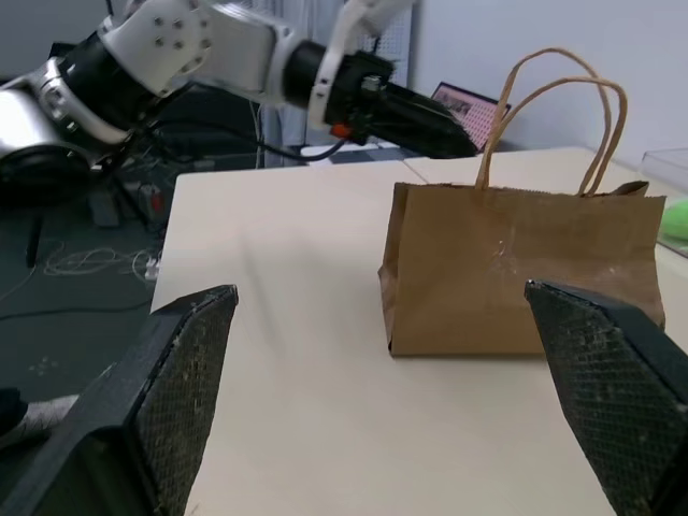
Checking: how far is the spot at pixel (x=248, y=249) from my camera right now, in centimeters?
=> About 48.7cm
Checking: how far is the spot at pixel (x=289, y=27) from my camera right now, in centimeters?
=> About 28.9cm
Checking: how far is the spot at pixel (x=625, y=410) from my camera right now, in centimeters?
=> About 6.7cm
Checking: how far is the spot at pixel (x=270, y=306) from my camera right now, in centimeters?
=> About 39.8cm
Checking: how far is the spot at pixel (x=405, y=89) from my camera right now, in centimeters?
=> About 29.1cm
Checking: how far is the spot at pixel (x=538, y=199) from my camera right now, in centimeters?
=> About 30.8cm
